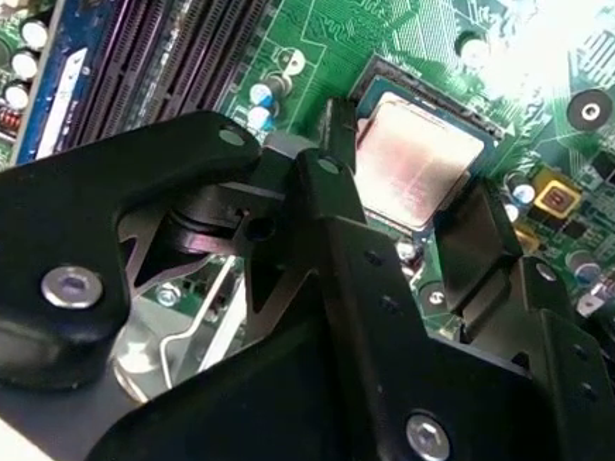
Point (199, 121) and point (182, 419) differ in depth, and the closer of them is point (182, 419).
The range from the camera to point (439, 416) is seven centimetres.
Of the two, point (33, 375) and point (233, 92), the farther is point (233, 92).
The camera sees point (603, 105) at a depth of fourteen centimetres.
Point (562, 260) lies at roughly seventeen centimetres from the camera.
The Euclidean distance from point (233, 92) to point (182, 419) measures eleven centimetres.
